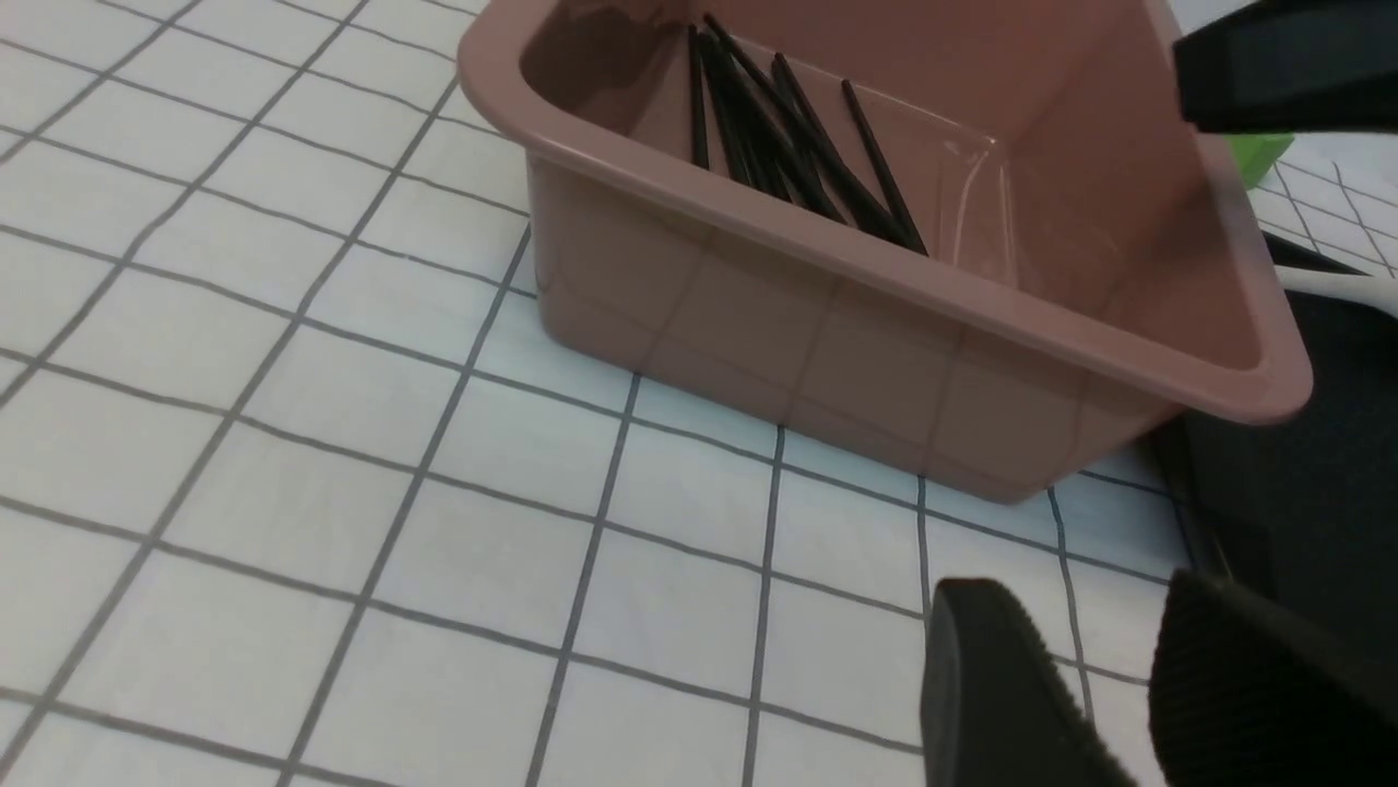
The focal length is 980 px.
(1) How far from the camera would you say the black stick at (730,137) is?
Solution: 0.404 m or so.
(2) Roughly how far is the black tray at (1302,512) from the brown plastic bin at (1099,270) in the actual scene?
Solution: 0.117 m
